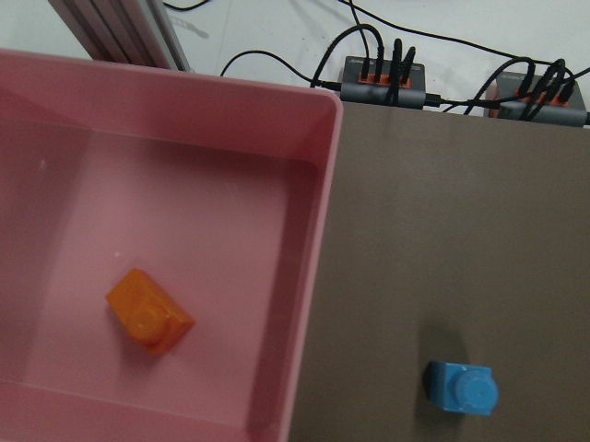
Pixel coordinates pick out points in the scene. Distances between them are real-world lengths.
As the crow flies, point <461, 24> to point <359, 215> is 334 millimeters.
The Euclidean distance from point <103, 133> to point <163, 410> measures 241 millimeters.
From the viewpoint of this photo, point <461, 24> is 532 millimeters away.
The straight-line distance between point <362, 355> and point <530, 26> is 467 millimeters.
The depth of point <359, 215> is 360 millimeters.
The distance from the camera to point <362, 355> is 331 millimeters.
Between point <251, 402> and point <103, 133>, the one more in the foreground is point <251, 402>.
